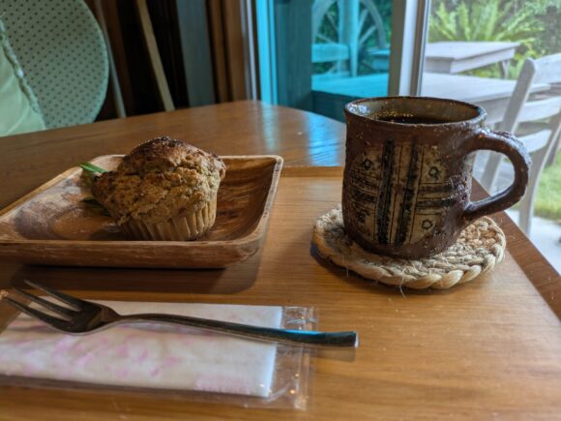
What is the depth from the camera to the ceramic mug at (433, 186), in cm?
23.8
